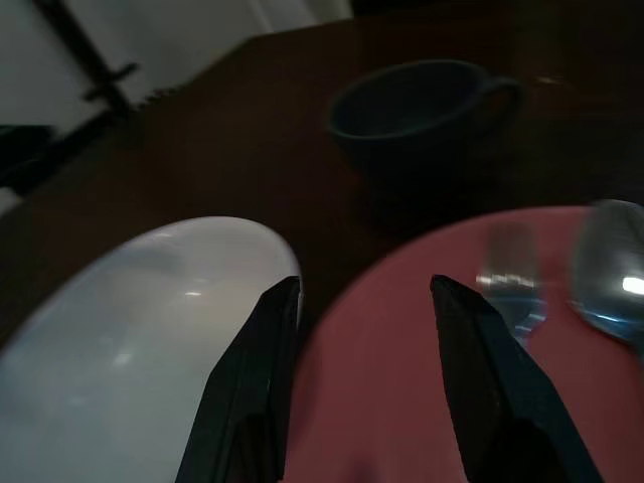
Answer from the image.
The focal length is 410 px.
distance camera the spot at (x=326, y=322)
approx. 0.185m
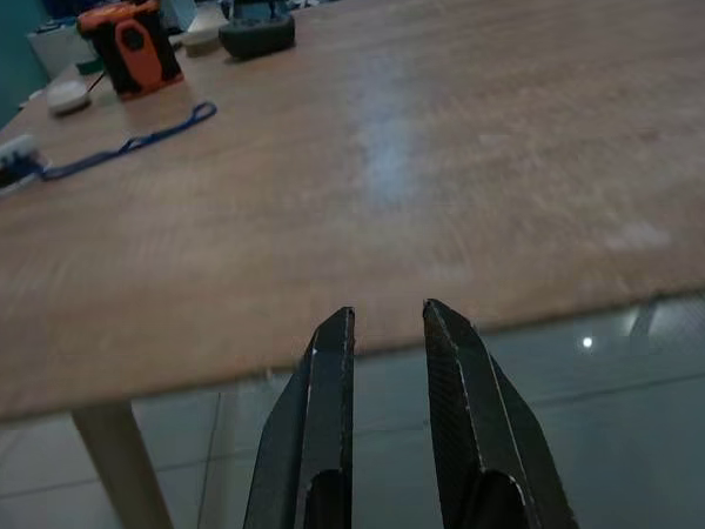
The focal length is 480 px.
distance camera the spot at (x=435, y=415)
approx. 0.089m
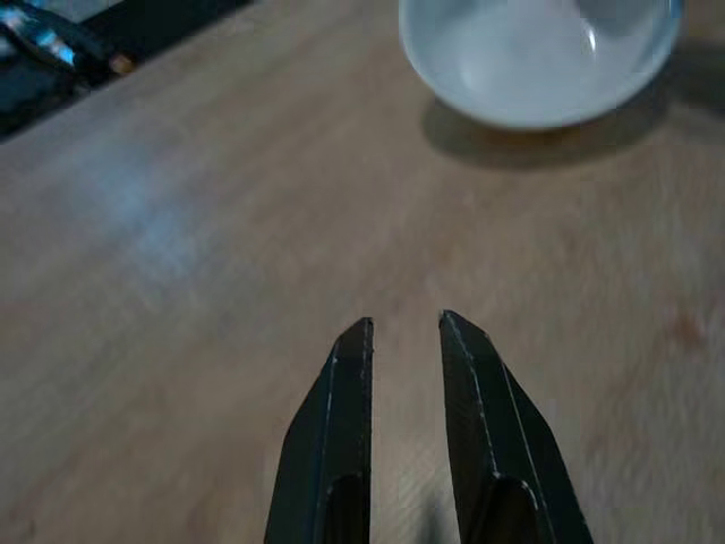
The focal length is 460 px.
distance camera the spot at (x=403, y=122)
approx. 0.290m
